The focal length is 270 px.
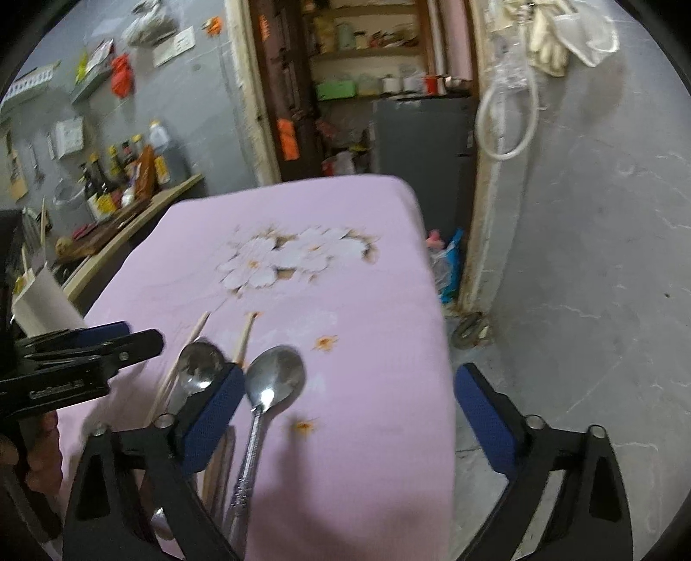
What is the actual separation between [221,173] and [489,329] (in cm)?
119.2

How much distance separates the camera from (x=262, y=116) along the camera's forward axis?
2.158ft

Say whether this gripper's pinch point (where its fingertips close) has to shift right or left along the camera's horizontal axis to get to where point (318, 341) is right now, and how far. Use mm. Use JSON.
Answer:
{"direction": "left", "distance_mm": 22}

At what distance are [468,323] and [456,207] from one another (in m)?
0.544

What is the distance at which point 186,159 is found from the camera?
2.306ft

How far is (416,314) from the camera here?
20.3 cm

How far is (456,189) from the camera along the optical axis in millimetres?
1084

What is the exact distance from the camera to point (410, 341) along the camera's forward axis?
183mm

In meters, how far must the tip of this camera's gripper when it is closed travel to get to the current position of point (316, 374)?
0.049

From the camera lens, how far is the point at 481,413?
8.1 centimetres

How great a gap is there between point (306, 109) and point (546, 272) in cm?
144.8

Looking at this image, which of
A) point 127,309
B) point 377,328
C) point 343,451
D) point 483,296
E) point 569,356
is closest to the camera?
point 343,451

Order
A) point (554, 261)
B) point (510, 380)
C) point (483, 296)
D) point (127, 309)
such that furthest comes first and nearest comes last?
point (483, 296) > point (510, 380) > point (554, 261) > point (127, 309)

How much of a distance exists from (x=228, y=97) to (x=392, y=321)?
81.3 cm

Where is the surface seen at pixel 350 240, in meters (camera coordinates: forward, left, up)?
(0.291, -0.003, 0.057)

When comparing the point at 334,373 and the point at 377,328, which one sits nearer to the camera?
the point at 334,373

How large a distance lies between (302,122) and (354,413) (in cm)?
153.8

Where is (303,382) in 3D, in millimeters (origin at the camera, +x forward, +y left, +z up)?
(165, 28, -59)

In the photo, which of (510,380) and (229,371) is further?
(510,380)

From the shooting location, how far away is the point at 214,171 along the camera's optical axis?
741 millimetres

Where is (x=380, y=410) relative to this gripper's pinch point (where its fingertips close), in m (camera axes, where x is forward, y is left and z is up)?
(0.018, -0.019, -0.034)

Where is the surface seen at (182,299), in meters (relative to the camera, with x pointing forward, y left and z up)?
(0.250, 0.181, -0.009)

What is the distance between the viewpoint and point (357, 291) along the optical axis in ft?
0.744

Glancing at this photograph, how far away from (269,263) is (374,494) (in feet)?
0.784

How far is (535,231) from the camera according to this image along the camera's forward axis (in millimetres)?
624

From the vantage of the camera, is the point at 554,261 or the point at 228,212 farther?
the point at 554,261

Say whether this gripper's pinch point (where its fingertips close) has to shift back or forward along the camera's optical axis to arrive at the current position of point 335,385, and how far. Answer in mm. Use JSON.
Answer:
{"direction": "forward", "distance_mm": 32}
